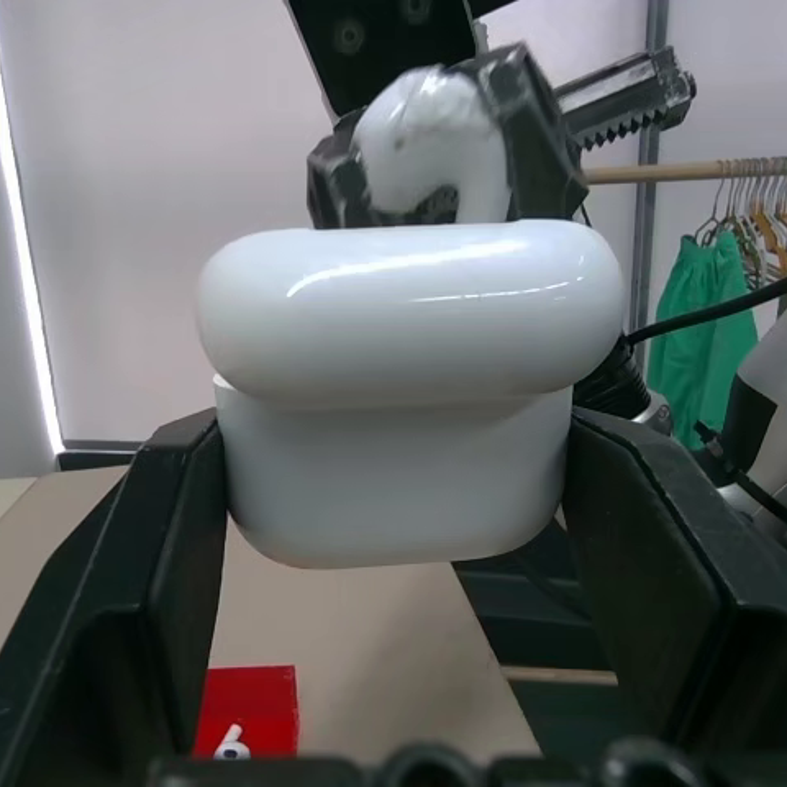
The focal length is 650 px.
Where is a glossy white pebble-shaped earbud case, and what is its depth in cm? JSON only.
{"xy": [397, 364], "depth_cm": 7.4}
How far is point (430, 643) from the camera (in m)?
0.376
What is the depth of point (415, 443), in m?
0.087
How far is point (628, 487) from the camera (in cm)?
7.5
